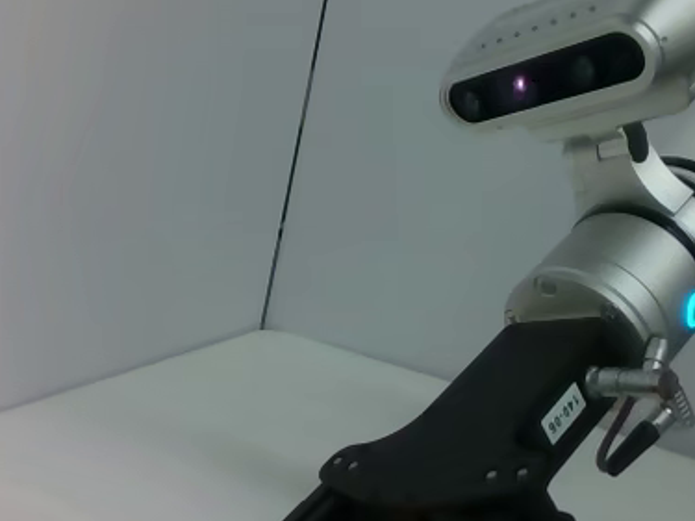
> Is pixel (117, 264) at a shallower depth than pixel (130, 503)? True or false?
False.
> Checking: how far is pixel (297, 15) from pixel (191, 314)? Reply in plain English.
Between pixel (297, 15) and pixel (191, 314), the distance is 22 cm.
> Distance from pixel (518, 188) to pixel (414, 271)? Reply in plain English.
A string stretched from pixel (414, 271) to pixel (518, 188) would measure 10 cm.
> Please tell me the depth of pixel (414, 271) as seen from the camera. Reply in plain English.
The image puts pixel (414, 271) at a depth of 83 cm.
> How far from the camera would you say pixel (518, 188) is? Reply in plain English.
The image puts pixel (518, 188) at a depth of 80 cm.
